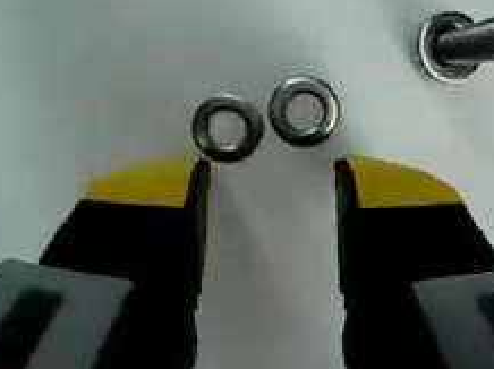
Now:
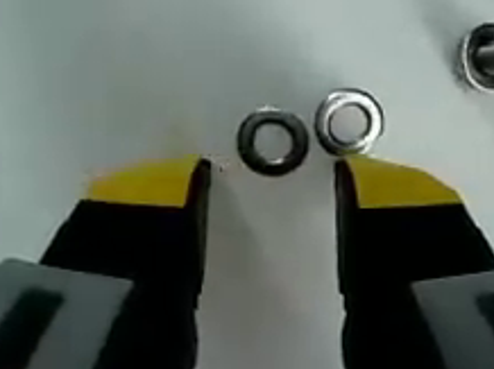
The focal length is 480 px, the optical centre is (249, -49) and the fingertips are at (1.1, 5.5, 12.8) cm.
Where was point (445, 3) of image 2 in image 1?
out of view
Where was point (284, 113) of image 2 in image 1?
[239, 100]
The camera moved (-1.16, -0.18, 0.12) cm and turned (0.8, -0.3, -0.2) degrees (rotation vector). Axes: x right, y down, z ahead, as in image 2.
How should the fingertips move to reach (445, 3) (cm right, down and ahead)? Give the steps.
Match in image 1: out of view, so can't triangulate
Depth by eye ~ 13.5 cm
Right of the camera ~ 5.9 cm
Down from the camera ~ 1.6 cm
From the fingertips = (right, down, depth) - fingertips = (5.9, 1.6, 13.5) - (1.1, 5.5, 12.8) = (4.8, -3.9, 0.7) cm
Between the fingers? no
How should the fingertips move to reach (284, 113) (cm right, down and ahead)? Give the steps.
Match in image 1: (239, 100)
Lens distortion: small
Without the rotation = (239, 100) rotated by (-0.8, 0.3, 0.2) degrees = (241, 107)
Parallax in x = 241 - 284 = -43 px
Pixels from centre = 241 - 249 = -8 px
Depth = (focal length * move right - pixels from centre * move ahead) / parallax = (480 * (-1.16) - (-8) * 0.12) / (-43) = (-556.8 - (-0.96)) / (-43) = -555.84 / (-43) = 12.9 cm
Right of the camera ~ 1.0 cm
Down from the camera ~ 4.6 cm
From the fingertips = (right, down, depth) - fingertips = (1.0, 4.6, 12.9) - (1.1, 5.5, 12.8) = (-0.1, -0.9, 0.1) cm
Between the fingers? yes
